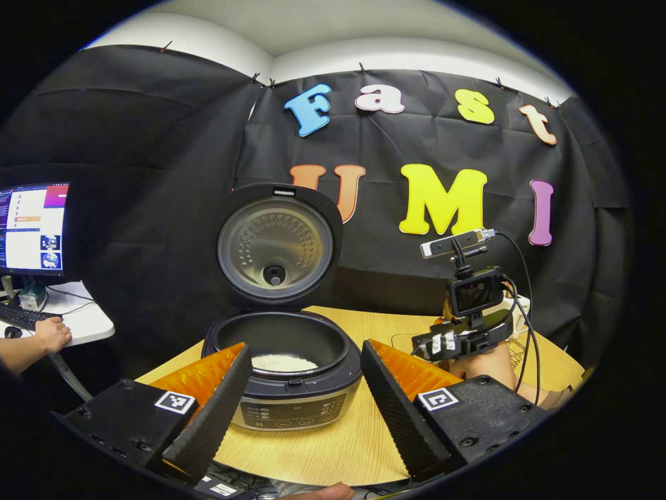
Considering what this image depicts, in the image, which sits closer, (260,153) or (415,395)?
(415,395)

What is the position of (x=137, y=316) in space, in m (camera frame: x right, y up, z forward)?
(-0.749, -0.299, 0.587)

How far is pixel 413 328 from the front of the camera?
2.126 ft

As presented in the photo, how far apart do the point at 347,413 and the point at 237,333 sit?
0.232 m

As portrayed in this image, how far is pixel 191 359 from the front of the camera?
0.343 metres

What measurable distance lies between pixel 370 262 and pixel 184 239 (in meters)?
0.729

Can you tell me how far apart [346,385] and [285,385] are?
63mm

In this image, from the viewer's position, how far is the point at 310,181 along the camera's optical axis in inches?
33.55

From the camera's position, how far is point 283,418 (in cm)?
17.6

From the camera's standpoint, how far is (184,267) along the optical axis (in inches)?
29.83

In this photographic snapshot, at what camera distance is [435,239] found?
72.8 centimetres

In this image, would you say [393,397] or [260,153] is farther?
[260,153]

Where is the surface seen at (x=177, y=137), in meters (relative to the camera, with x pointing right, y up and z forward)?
(-0.610, 0.526, 0.634)

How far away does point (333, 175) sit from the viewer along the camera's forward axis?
82.9 cm

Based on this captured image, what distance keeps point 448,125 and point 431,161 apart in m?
0.217

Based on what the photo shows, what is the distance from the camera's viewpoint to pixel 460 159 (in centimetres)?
67.8

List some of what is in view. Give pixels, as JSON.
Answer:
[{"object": "desk", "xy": [345, 446]}]

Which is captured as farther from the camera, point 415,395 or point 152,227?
point 152,227
